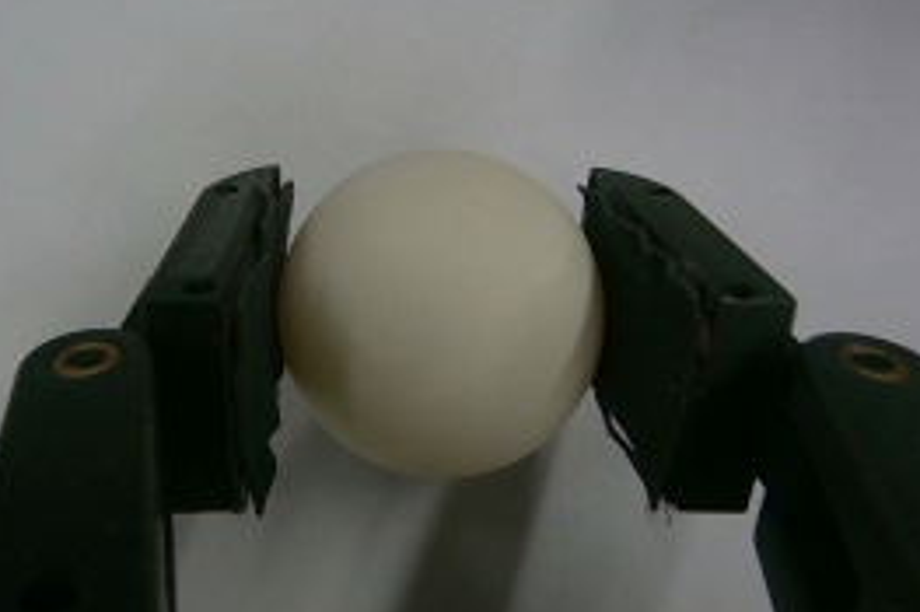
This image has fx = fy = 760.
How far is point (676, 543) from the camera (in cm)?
10.9
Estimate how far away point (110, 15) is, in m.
0.16
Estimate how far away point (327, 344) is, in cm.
7.4
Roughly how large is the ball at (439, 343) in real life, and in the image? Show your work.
Real size ≈ 3.3 cm
Opposite edges: (439, 152), (439, 477)
Size in the image = 477 − 152 = 325 px
